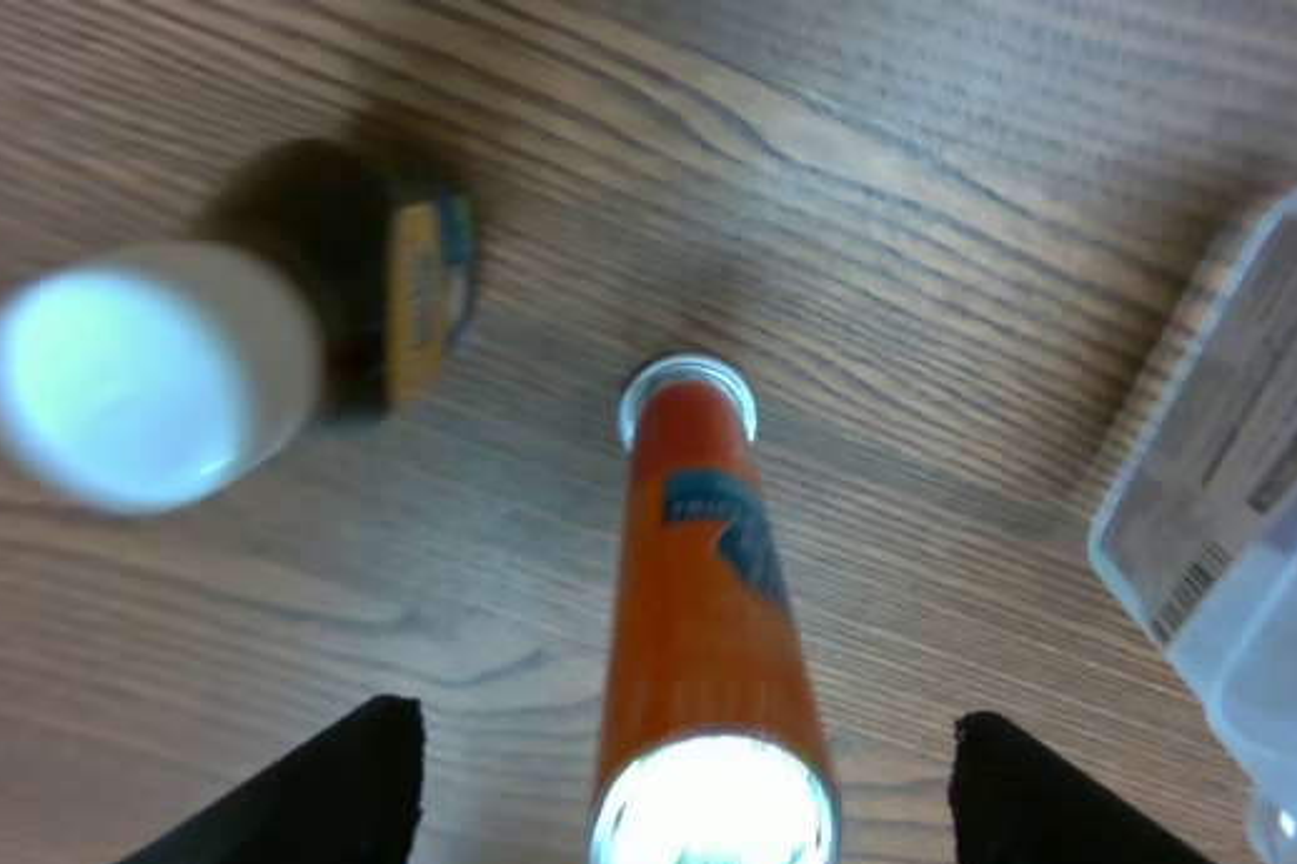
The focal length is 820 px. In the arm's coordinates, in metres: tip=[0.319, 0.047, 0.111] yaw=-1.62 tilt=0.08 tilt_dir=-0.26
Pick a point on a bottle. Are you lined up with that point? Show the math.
Bottle: pixel (271, 324)
Going straight down, the gripper lands at: (677, 740)
Gap right in the picture ≈ -0.050 m
Gap up in the picture ≈ 0.044 m
Picture right, in the arm's axes = (cos(yaw), sin(yaw)) = (cos(-1.62), sin(-1.62)) = (-0.049, -0.999)
Picture up, in the arm's axes = (-sin(yaw), cos(yaw)) = (0.999, -0.049)
Move = gap right · picture right + gap up · picture up = -0.050 · (-0.049, -0.999) + 0.044 · (0.999, -0.049) = (0.046, 0.048) m
Target = tip + move = (0.319, 0.047) + (0.046, 0.048) = (0.365, 0.095) m
Distance to move = √(0.046² + 0.048²) = 0.066 m
Lined up (within 0.02 m)? 0.066 ≥ 0.02, so no
